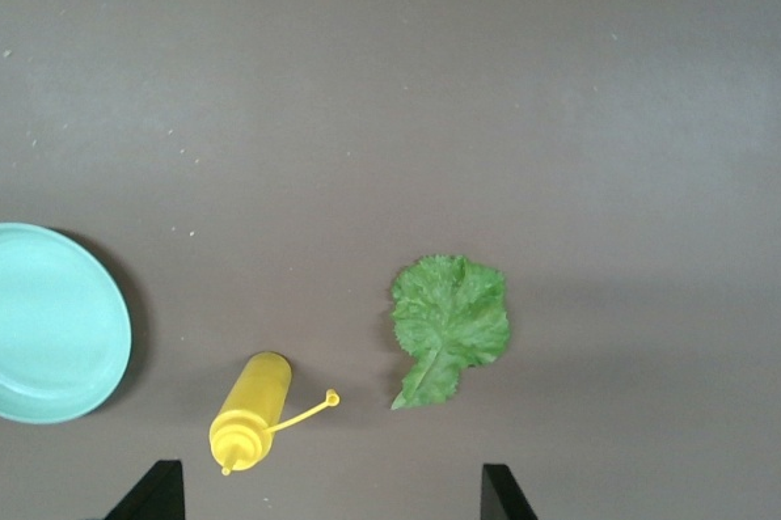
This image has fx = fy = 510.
Operator: If a tool sits on the right side of the leaf in the camera's view and pushes it sideways, will the leaf move away from the gripper?
[A] no
[B] yes
Robot: A
Operator: Does the yellow squeeze bottle at column 241, row 431 sit sideways between the leaf and the image's right edge?
[A] yes
[B] no
Robot: B
Operator: Swiping the yellow squeeze bottle at column 241, row 431 away from the gripper: right or left, from the camera's view?
[A] left
[B] right
Robot: A
